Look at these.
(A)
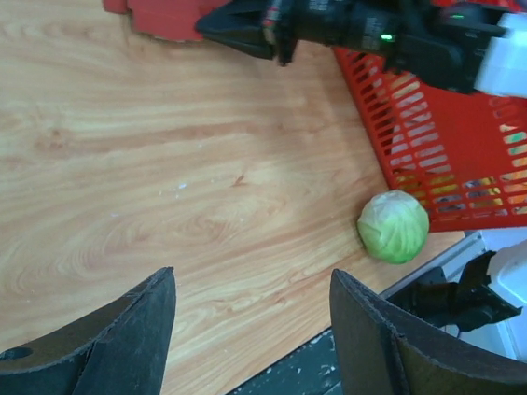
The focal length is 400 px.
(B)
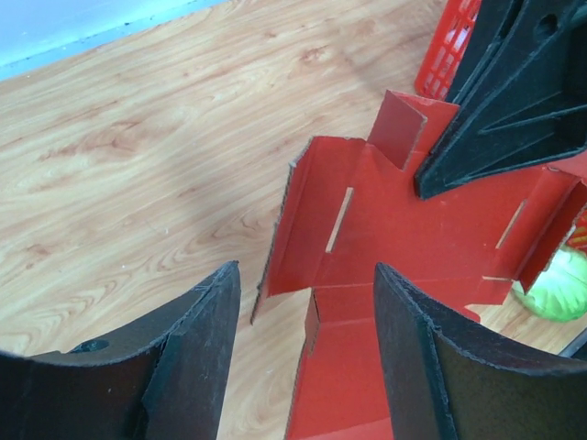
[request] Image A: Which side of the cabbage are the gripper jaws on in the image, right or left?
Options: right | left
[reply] left
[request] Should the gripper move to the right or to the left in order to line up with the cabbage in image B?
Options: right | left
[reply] right
